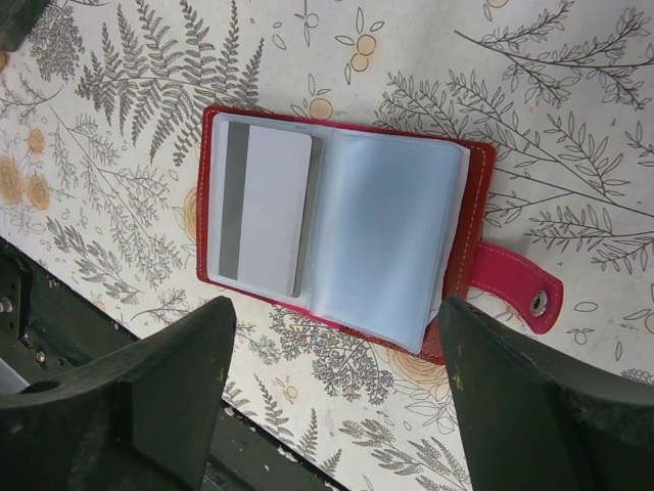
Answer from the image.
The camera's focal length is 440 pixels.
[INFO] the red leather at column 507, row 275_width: 2cm
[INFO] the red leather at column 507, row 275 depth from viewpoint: 19cm
